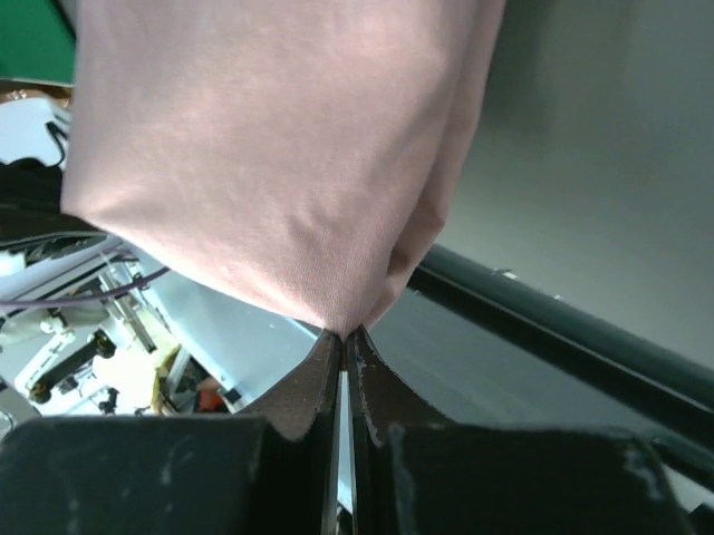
> Does point [154, 362] or point [145, 108] sit farther from the camera? Answer in a sentence.
Of the pair point [154, 362] and point [145, 108], the one farther out is point [154, 362].
> Determine whether point [155, 201] or point [249, 60] is closer to the camera. Answer in a sentence.
In the comparison between point [155, 201] and point [249, 60], the closer to the camera is point [249, 60].
> Which sits in front relative to the camera, point [411, 478] or point [620, 101]? Answer in a sentence.
Of point [411, 478] and point [620, 101], the shallower in depth is point [411, 478].
> Tell me the distance between the camera and point [117, 347]. Measure in cm. Answer in a sentence.
The camera is separated from point [117, 347] by 134.6 cm.
> Distance, point [620, 101] to point [249, 60]? Measure in cm. Answer in a sentence.
The vector from point [620, 101] to point [249, 60] has a length of 11.6 cm.
> What distance is there between point [411, 478] and point [117, 347]? Measure in cm. Answer in a sentence.
The segment joining point [411, 478] and point [117, 347] has a length of 152.8 cm.
> Distance from point [155, 201] to point [154, 362]? Measure in cm. Answer in a sentence.
Measured point to point, point [154, 362] and point [155, 201] are 155.6 cm apart.
